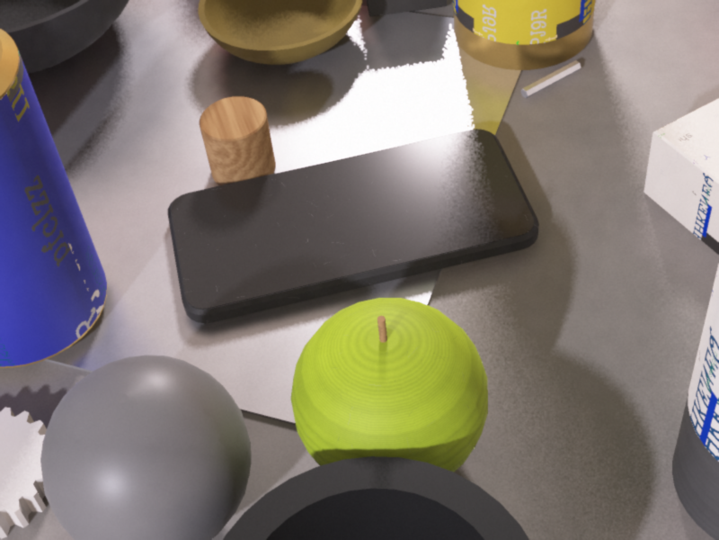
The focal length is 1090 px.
In camera coordinates, the cylinder at x=237, y=139 has a depth of 46 cm.
Ranking the phone at x=347, y=224 and the bowl at x=278, y=27 by depth, the farther comes out as the bowl.
From the viewpoint of this photo, the spot at pixel x=440, y=314 is 36 cm away.
Of the spot at pixel x=44, y=182 and the spot at pixel x=200, y=494, the more remote from the camera is the spot at pixel x=44, y=182.
